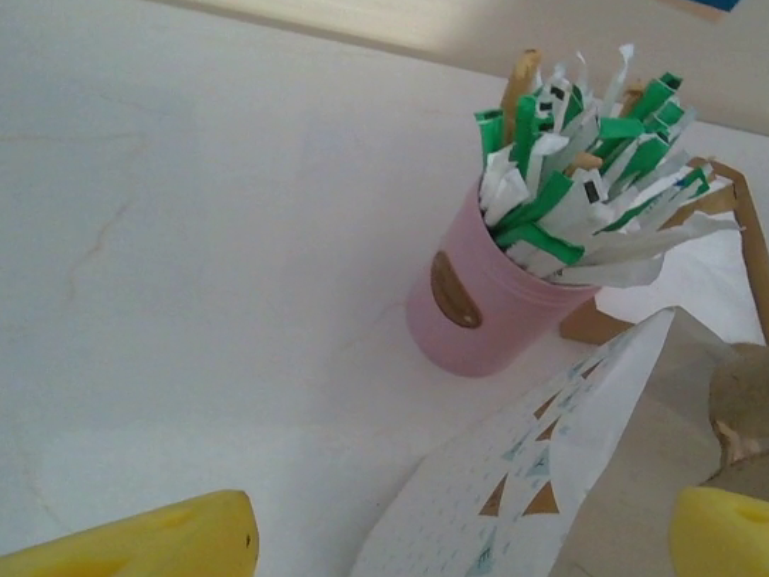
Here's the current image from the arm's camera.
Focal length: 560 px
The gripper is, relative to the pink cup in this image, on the left.
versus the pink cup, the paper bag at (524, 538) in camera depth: closer
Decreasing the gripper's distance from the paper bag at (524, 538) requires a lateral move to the right.
